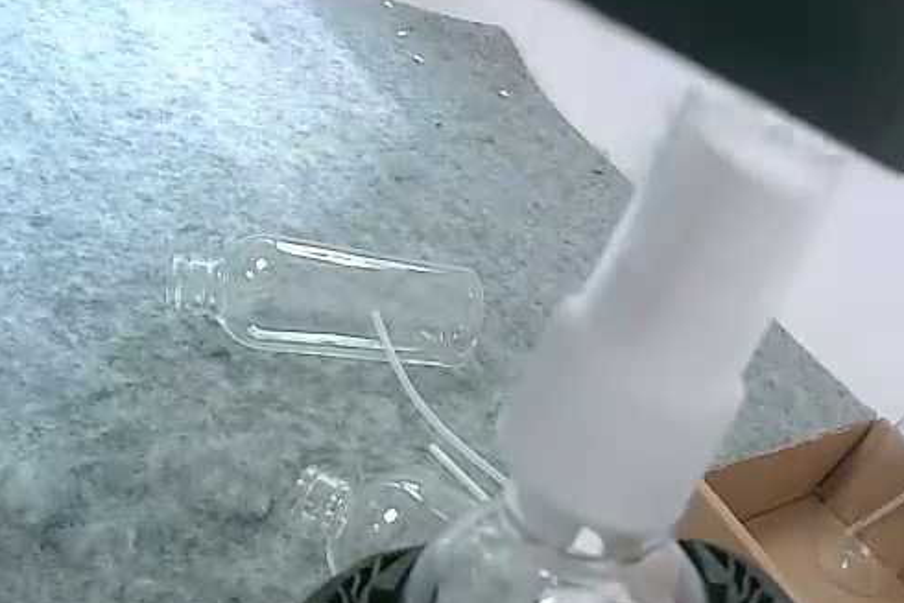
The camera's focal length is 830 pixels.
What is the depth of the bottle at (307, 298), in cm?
33.9
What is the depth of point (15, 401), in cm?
24.5
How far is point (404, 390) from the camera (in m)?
0.326
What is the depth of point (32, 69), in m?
0.379
